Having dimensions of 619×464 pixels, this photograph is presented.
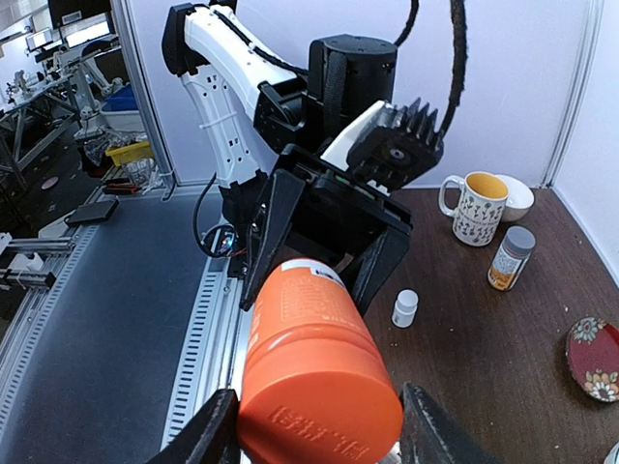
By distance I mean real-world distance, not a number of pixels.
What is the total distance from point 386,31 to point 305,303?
0.614 metres

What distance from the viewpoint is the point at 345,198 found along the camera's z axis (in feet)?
0.649

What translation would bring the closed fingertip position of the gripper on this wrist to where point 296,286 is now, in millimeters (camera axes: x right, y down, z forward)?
(-9, -30, 48)

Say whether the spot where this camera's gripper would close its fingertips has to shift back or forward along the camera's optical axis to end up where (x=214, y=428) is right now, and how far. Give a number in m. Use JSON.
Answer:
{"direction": "back", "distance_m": 0.023}

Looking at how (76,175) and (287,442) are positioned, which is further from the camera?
(76,175)

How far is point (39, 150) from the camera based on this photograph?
2.764 meters

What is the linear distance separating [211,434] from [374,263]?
0.141 m

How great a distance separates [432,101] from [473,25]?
196mm

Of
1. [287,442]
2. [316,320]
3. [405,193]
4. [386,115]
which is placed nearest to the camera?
[287,442]

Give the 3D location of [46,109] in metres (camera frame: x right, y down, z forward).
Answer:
(-3.327, -1.490, 2.949)

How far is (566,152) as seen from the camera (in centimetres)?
66.6

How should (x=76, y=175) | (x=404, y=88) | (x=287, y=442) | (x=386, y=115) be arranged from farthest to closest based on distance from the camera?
(x=76, y=175) → (x=404, y=88) → (x=386, y=115) → (x=287, y=442)

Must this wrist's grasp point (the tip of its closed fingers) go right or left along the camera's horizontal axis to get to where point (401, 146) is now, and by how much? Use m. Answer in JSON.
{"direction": "right", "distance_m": 0.038}

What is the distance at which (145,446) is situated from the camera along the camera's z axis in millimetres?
342

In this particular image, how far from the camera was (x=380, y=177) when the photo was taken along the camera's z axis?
0.572 ft

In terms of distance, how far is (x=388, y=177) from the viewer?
17.0cm

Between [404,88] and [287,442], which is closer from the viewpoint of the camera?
[287,442]

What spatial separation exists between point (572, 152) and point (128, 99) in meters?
1.220

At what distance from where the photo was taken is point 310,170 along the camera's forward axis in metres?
0.207

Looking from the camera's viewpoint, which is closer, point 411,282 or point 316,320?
point 316,320

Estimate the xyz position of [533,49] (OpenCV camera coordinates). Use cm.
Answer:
(48.7, -39.9, 54.0)

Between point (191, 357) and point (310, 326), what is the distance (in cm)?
42.6

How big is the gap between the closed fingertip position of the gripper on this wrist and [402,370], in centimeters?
38.1

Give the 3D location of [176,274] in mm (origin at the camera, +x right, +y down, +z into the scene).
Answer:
(-258, 84, 575)

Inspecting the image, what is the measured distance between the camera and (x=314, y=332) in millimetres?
101

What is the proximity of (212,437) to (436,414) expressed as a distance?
2.26 inches

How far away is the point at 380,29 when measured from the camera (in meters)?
0.549
